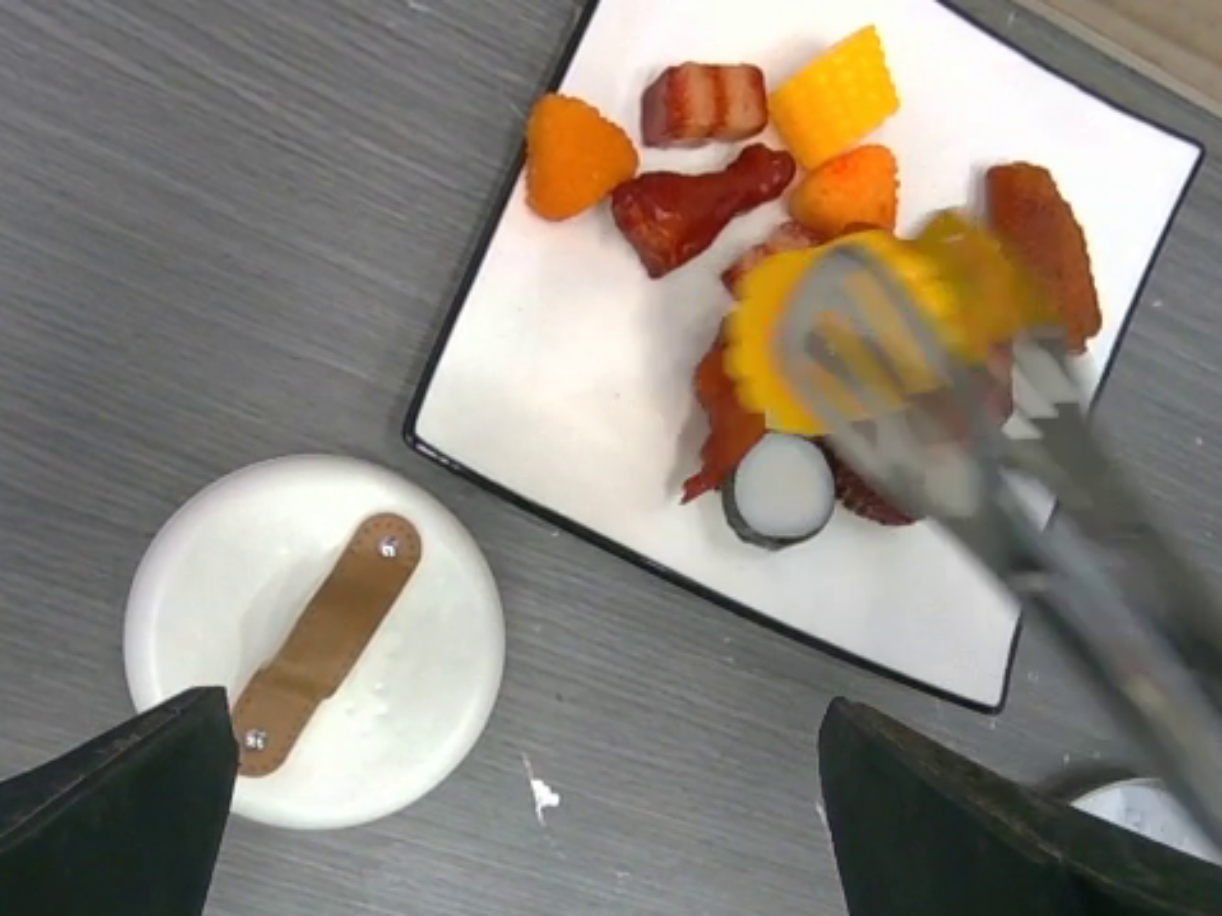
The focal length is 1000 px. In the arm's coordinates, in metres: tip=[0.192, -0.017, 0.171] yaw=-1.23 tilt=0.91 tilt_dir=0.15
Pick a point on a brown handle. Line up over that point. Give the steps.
Brown handle: pixel (343, 616)
Where the gripper would land: (413, 662)
Offset right in the image ~ -0.021 m
Offset up in the image ~ 0.014 m
Image right, in the arm's axes = (cos(yaw), sin(yaw)) = (cos(-1.23), sin(-1.23)) = (0.334, -0.942)
Image up, in the arm's axes = (-sin(yaw), cos(yaw)) = (0.942, 0.334)
Move = offset right * image right + offset up * image up = -0.021 * (0.334, -0.942) + 0.014 * (0.942, 0.334) = (0.006, 0.024) m
Target = tip + move = (0.192, -0.017) + (0.006, 0.024) = (0.198, 0.007) m
Length of the move = sqrt(0.006**2 + 0.024**2) = 0.025 m
Lined up before the move (within 0.02 m)? 0.025 >= 0.02, so no
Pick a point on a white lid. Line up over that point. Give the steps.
White lid: pixel (235, 565)
Where the gripper would land: (413, 662)
Offset right in the image ~ -0.049 m
Offset up in the image ~ 0.027 m
Image right, in the arm's axes = (cos(yaw), sin(yaw)) = (cos(-1.23), sin(-1.23)) = (0.334, -0.942)
Image up, in the arm's axes = (-sin(yaw), cos(yaw)) = (0.942, 0.334)
Move = offset right * image right + offset up * image up = -0.049 * (0.334, -0.942) + 0.027 * (0.942, 0.334) = (0.009, 0.055) m
Target = tip + move = (0.192, -0.017) + (0.009, 0.055) = (0.201, 0.038) m
Length of the move = sqrt(0.009**2 + 0.055**2) = 0.056 m
Lined up before the move (within 0.02 m)? 0.056 >= 0.02, so no
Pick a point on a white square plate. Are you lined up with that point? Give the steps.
White square plate: pixel (552, 394)
Where the gripper would land: (413, 662)
Offset right in the image ~ 0.041 m
Offset up in the image ~ 0.080 m
Image right, in the arm's axes = (cos(yaw), sin(yaw)) = (cos(-1.23), sin(-1.23)) = (0.334, -0.942)
Image up, in the arm's axes = (-sin(yaw), cos(yaw)) = (0.942, 0.334)
Move = offset right * image right + offset up * image up = 0.041 * (0.334, -0.942) + 0.080 * (0.942, 0.334) = (0.089, -0.012) m
Target = tip + move = (0.192, -0.017) + (0.089, -0.012) = (0.281, -0.029) m
Length of the move = sqrt(0.089**2 + (-0.012)**2) = 0.090 m
Lined up (within 0.02 m)? 0.090 >= 0.02, so no
